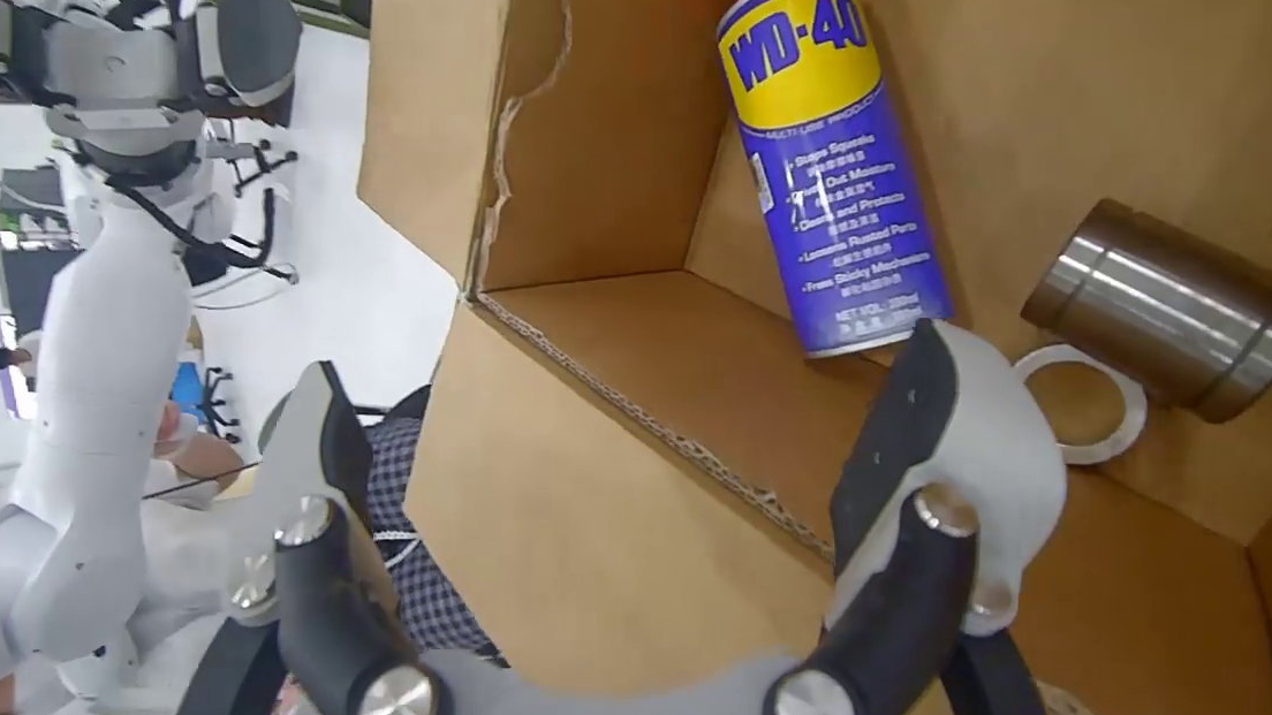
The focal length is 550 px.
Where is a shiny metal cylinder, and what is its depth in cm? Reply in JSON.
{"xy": [1153, 302], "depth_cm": 16.0}
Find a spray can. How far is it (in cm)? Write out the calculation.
Position in the image: (820, 137)
Edge pixels: (748, 154), (893, 112)
Size in the image = sqrt((893 - 748)**2 + (154 - 112)**2) = 151 px
Real size ~ 6.3 cm
Depth = focal length * real size / size in the image = 550 * 6.3 / 151 = 22.9 cm
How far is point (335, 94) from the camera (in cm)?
207.0
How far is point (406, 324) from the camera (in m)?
1.85
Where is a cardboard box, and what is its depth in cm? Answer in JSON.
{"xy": [636, 445], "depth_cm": 18.2}
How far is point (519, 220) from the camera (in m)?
0.25
